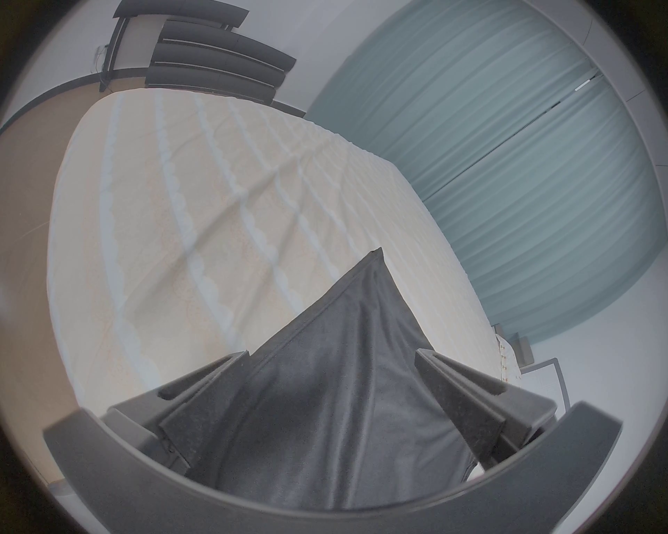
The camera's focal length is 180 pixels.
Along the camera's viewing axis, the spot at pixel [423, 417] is 0.215 metres out.
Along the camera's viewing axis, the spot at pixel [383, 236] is 0.401 metres out.
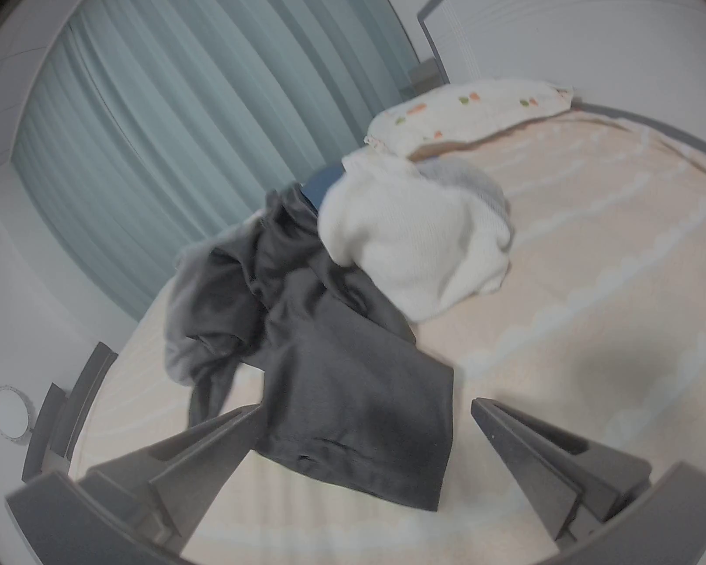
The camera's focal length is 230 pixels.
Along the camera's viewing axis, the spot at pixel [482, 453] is 0.085 metres out.
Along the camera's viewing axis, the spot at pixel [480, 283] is 0.149 metres out.
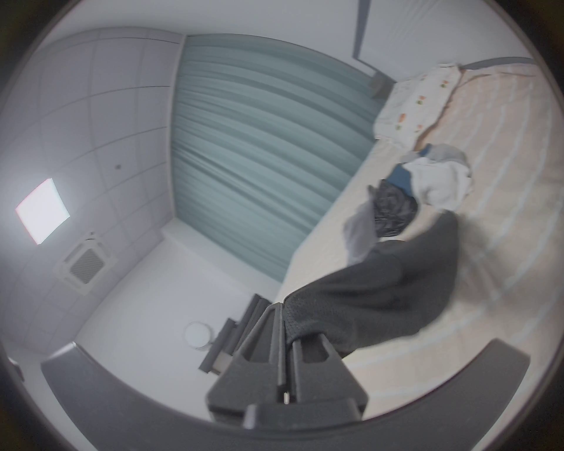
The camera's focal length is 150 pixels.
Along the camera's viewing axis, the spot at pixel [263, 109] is 1.302 metres out.
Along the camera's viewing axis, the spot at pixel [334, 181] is 1.511 metres out.
